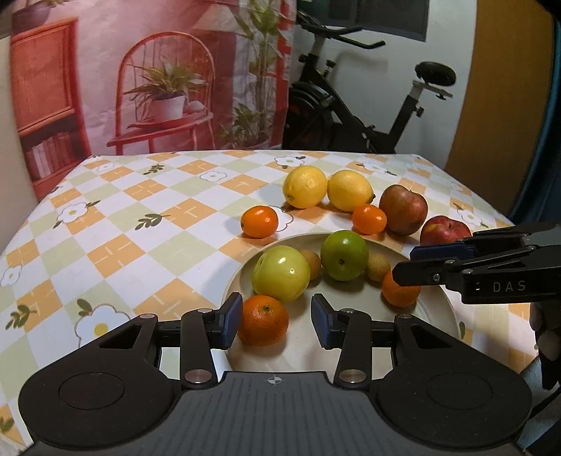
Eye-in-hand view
Where along the depth axis is the spot at (68, 104), counting from the camera? Tell me briefly.

Its depth is about 19.7 in.

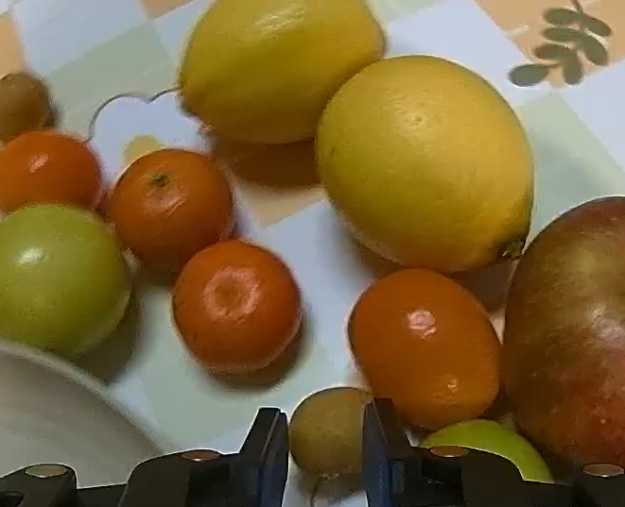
Where along the depth axis is the spot at (299, 329), counting from the camera? Tell me briefly.

Its depth is about 8.4 in.

